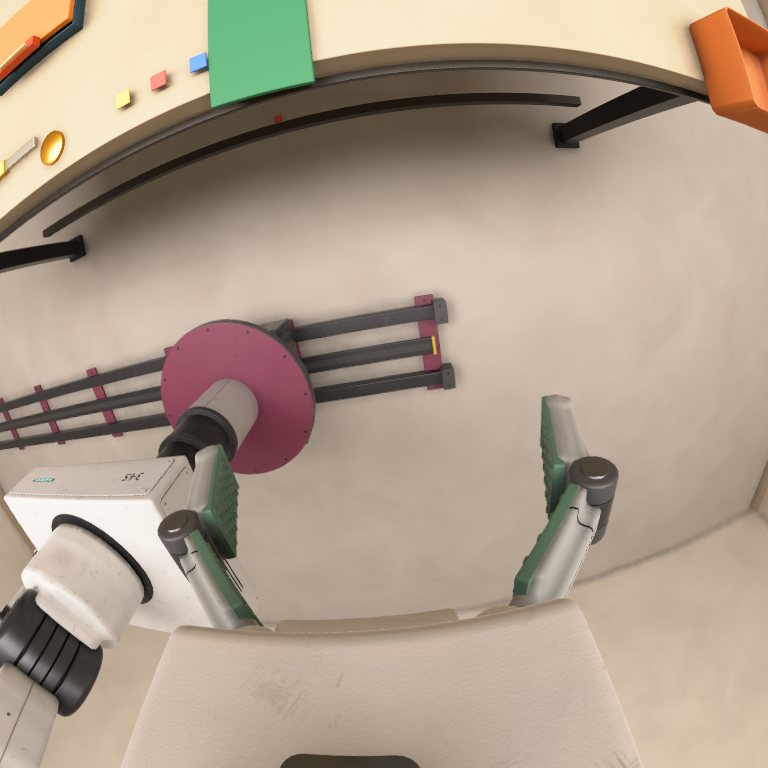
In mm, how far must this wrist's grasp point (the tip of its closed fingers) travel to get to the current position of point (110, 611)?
458

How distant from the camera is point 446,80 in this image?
86.1 centimetres

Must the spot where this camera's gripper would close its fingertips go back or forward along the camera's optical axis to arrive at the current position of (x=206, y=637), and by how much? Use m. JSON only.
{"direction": "back", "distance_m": 0.104}

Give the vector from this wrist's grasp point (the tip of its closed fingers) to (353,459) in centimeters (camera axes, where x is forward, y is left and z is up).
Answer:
(119.8, 11.1, -25.1)

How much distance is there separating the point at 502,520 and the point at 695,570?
141.2 centimetres

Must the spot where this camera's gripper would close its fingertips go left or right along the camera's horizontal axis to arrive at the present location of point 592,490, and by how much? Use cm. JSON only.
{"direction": "right", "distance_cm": 6.0}

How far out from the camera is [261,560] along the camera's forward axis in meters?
1.58

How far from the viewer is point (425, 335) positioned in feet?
3.82

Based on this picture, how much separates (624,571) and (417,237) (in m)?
2.09

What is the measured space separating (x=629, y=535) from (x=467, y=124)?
202.5 cm

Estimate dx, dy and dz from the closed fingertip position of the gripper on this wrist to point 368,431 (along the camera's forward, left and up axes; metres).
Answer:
(1.153, 0.053, -0.141)

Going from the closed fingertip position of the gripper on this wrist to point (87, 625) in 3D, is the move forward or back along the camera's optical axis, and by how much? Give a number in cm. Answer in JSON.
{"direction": "forward", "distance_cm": 12.8}

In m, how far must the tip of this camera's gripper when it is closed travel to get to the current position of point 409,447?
1.20

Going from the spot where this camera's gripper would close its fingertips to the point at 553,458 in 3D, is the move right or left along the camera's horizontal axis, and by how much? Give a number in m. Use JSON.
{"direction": "right", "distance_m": 0.055}

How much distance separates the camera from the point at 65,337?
115.1 centimetres

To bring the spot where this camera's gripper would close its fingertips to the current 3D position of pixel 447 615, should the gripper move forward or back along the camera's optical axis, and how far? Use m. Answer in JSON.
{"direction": "back", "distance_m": 0.099}

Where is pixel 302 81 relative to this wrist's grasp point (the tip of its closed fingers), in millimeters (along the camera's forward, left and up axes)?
(142, 85, 347)

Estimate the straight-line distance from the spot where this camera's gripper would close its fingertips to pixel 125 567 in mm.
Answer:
464

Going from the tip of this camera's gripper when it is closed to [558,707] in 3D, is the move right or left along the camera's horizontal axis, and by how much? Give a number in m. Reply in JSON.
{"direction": "right", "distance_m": 0.025}

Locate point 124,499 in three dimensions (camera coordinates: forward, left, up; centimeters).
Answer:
(35.0, 30.4, -13.5)
